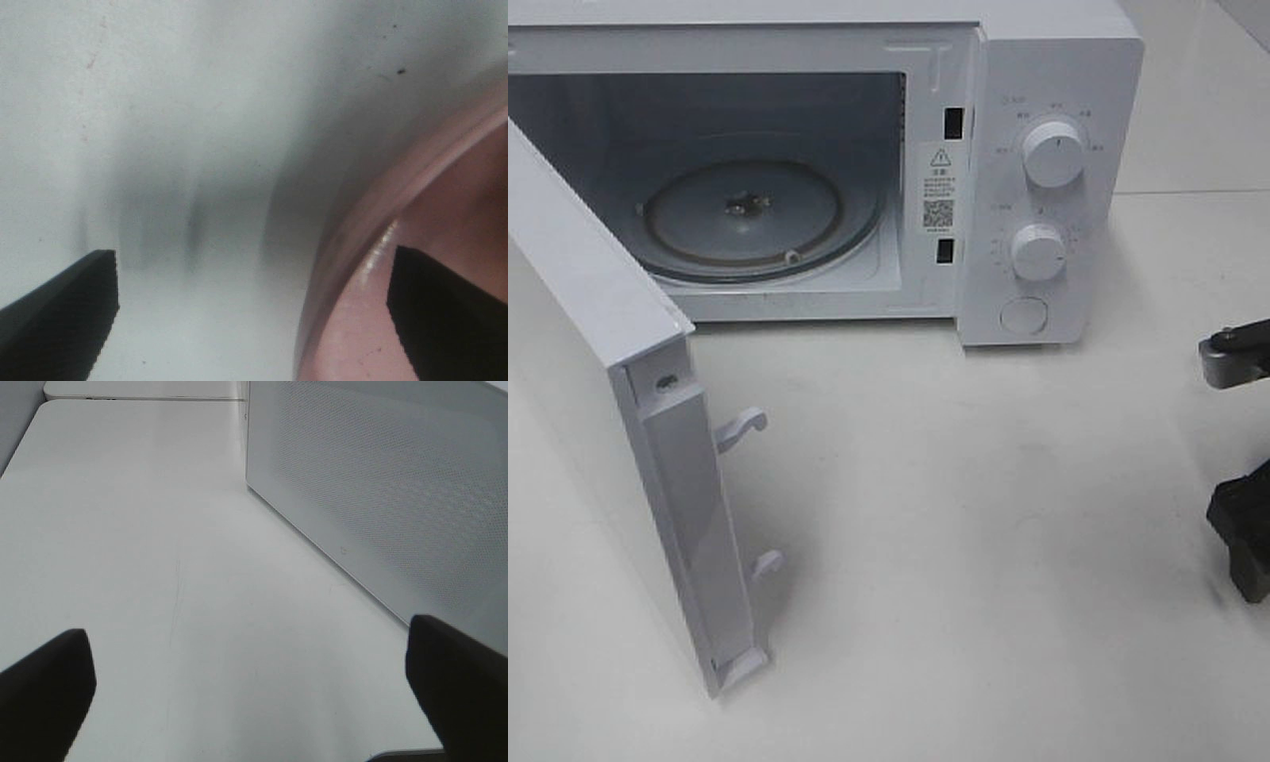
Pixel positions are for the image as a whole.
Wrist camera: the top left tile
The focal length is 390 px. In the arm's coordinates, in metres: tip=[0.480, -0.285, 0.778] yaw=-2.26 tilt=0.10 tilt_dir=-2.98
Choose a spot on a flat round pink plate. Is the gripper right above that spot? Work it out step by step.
Flat round pink plate: at (361, 239)
Going straight down, the gripper lands at: (249, 241)
Offset right in the picture ~ 0.038 m
Offset up in the picture ~ 0.003 m
Picture right, in the arm's axes = (cos(yaw), sin(yaw)) = (cos(-2.26), sin(-2.26)) = (-0.636, -0.772)
Picture up, in the arm's axes = (-sin(yaw), cos(yaw)) = (0.772, -0.636)
Move = offset right * picture right + offset up * picture up = 0.038 * (-0.636, -0.772) + 0.003 * (0.772, -0.636) = (-0.022, -0.031) m
Target = tip + move = (0.480, -0.285) + (-0.022, -0.031) = (0.458, -0.316) m
Length of the move = sqrt((-0.022)**2 + (-0.031)**2) = 0.038 m
Lined up (within 0.02 m)? 0.038 >= 0.02, so no
